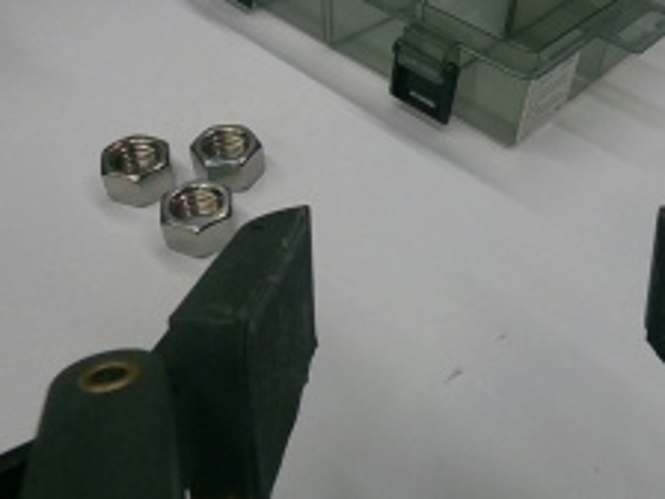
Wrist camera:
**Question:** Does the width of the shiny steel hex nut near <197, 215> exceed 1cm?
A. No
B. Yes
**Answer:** B.

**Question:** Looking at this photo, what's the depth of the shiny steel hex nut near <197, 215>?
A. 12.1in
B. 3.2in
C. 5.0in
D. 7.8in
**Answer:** D.

